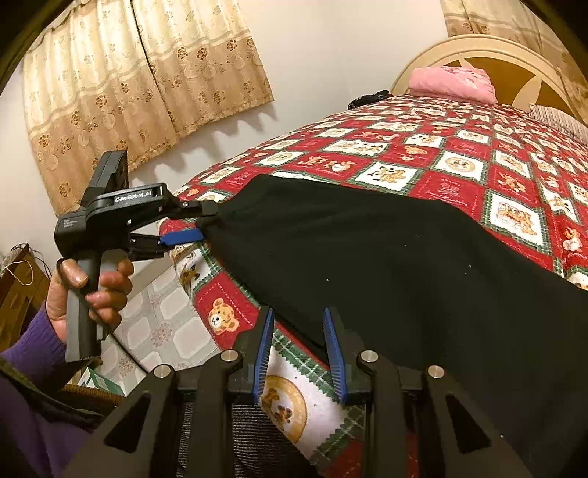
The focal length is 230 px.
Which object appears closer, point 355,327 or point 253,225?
point 355,327

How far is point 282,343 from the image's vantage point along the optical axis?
14.8 centimetres

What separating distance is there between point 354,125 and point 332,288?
22.16 inches

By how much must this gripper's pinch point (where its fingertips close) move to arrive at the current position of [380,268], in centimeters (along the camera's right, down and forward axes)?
(6.0, -2.6, 2.8)

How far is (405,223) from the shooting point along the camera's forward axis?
0.18 meters

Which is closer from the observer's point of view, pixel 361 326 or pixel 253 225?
pixel 361 326

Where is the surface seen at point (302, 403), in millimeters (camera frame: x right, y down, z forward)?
(3, 89, 114)

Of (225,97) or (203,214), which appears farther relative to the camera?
(225,97)

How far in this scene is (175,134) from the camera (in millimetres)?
1003

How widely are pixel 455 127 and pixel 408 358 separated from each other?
573 millimetres

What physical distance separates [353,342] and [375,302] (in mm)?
61

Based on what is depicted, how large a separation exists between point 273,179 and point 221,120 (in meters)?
1.25

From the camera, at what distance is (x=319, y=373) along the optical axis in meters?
0.12

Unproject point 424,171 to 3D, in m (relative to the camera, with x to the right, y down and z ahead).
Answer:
(0.182, -0.116, 0.270)

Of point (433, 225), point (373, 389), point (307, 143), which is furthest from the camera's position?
point (307, 143)

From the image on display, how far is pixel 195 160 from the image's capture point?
121.3cm

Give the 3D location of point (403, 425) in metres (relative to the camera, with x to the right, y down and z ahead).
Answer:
(0.029, 0.047, 0.044)

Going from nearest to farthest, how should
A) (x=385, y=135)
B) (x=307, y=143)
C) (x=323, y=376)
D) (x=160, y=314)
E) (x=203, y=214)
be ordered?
(x=323, y=376) < (x=203, y=214) < (x=385, y=135) < (x=307, y=143) < (x=160, y=314)

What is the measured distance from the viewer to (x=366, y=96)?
1.35 m

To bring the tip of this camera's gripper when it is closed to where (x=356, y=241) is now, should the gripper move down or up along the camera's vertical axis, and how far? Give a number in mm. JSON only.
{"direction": "up", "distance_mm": 47}

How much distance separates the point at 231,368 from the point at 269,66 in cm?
178.8

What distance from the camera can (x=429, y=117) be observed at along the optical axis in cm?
52.9

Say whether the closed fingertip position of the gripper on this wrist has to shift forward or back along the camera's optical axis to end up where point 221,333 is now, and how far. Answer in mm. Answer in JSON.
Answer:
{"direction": "forward", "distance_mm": 41}

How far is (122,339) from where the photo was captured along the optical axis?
99.5 centimetres

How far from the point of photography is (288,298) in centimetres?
16.3

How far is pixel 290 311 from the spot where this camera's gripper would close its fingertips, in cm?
2.8

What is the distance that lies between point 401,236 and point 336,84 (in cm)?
212.8
